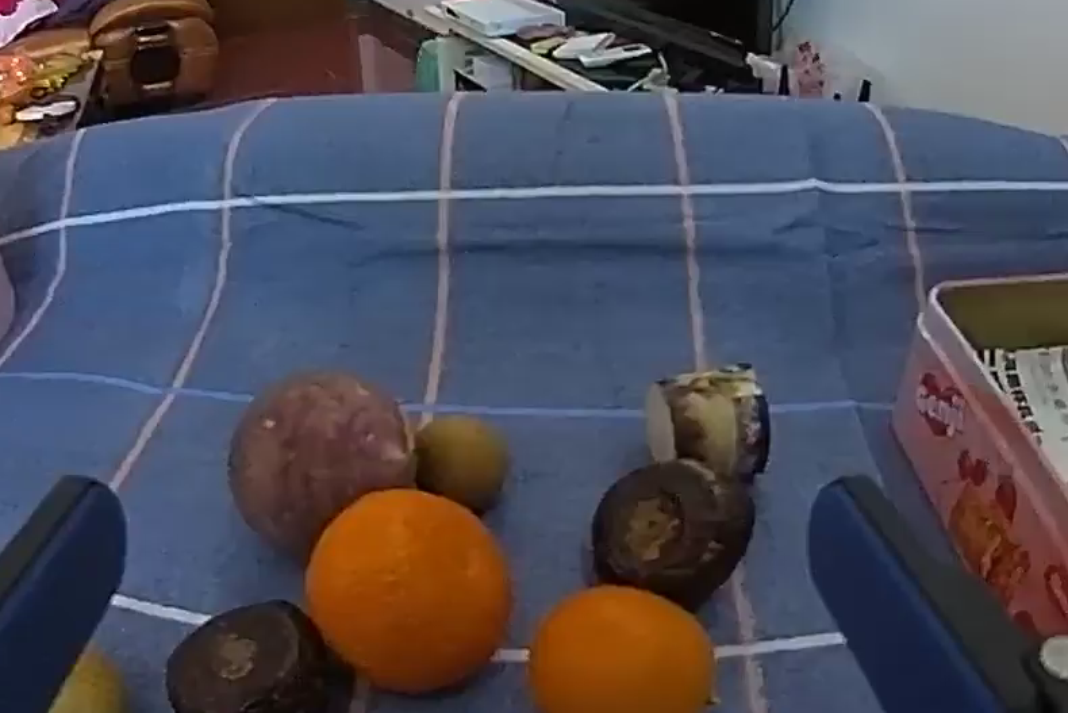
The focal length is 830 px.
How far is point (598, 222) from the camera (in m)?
0.300
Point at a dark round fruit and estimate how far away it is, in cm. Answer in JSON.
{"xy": [257, 669], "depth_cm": 15.3}
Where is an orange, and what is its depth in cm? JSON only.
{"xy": [407, 583], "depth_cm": 15.9}
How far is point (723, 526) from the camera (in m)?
0.177
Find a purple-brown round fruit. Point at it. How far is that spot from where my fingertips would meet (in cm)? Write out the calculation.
Where the fingertips would meet: at (461, 463), depth: about 13.1 cm
Purple-brown round fruit: at (318, 443), depth: about 19.3 cm
Ahead = object depth - fingertip depth = 19.3 - 13.1 = 6.2 cm
Right of the fingertips: about -3.5 cm
Down from the fingertips: about 1.2 cm
Total distance = sqrt(ahead^2 + right^2 + down^2) = sqrt(6.2^2 + (-3.5)^2 + 1.2^2) = 7.2 cm
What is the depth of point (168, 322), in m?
0.308
